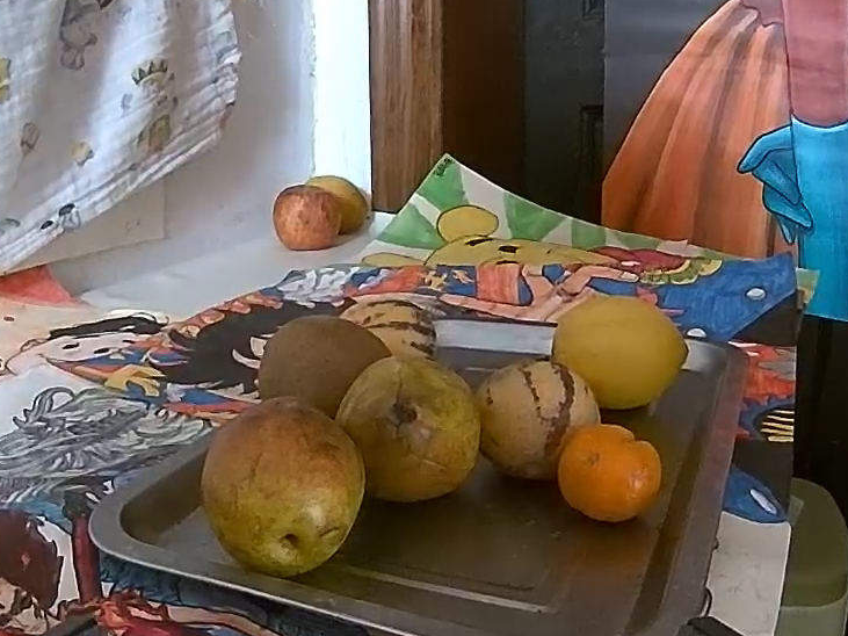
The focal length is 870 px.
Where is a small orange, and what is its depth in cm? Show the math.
Pixel: (610, 472)
Edges: (558, 472), (661, 472)
Size in pixels = 661 - 558 = 103 px
Physical size: about 3.7 cm
Distance = focal length * physical size / size in pixels = 870 * 3.7 / 103 = 31.3 cm
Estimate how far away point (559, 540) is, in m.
0.295
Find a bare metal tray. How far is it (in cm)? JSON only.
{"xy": [494, 571], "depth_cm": 28.0}
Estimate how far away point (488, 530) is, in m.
0.304
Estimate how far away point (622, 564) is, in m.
0.278
